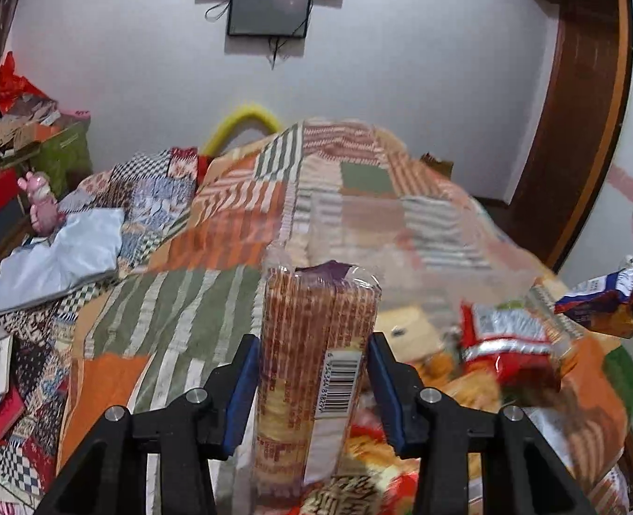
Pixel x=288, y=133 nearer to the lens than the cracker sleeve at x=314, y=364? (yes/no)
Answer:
no
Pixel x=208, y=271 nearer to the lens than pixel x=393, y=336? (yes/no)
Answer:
no
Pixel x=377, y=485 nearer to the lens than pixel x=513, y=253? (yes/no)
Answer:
yes
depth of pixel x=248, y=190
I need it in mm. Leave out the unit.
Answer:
497
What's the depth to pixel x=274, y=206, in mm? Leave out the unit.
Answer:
457
